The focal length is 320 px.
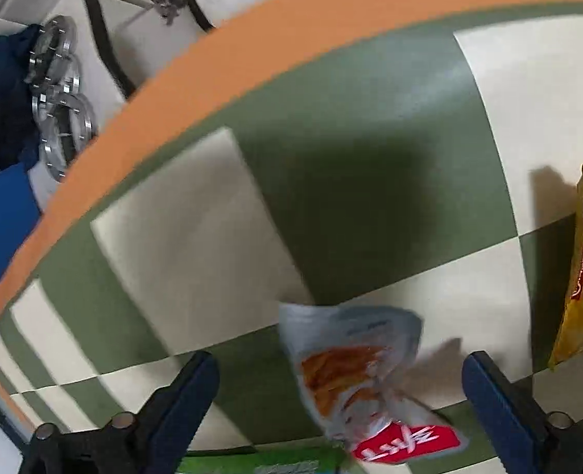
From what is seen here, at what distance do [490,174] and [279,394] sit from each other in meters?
0.125

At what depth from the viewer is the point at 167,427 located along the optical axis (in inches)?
2.91

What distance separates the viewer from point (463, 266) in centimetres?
9.7

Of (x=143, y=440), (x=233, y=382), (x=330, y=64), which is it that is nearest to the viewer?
(x=143, y=440)

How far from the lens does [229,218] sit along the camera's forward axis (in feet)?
0.356

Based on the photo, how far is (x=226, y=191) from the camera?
0.346 feet

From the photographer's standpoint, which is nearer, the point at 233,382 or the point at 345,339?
the point at 345,339

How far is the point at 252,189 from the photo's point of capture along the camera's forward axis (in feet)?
0.340

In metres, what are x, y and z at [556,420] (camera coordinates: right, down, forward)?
(0.068, 0.048, 0.051)

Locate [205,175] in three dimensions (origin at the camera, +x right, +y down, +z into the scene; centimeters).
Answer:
(-3.0, -2.1, 10.5)

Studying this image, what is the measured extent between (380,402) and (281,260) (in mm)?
65

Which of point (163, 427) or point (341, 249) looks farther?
point (341, 249)

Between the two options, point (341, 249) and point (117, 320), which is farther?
point (117, 320)

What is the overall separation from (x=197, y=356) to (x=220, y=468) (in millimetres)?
97

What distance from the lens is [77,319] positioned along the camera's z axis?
0.147m

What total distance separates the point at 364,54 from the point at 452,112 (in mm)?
32

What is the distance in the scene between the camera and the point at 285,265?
110 millimetres

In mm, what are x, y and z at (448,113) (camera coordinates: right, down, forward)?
(46, -39, 83)

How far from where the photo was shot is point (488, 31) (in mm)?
70

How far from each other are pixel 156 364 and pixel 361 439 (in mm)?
105

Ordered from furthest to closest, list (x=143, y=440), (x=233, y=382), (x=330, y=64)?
(x=233, y=382) → (x=330, y=64) → (x=143, y=440)

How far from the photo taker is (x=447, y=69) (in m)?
0.078
